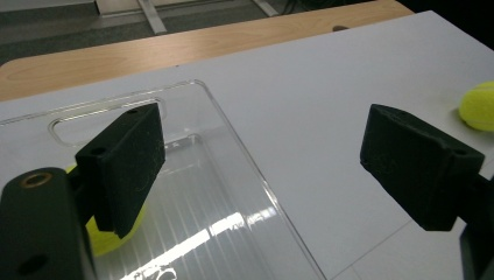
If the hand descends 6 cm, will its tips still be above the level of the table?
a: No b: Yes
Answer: b
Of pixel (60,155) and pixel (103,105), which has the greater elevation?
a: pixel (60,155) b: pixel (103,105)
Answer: b
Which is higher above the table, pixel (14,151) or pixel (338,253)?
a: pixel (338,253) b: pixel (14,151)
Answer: b
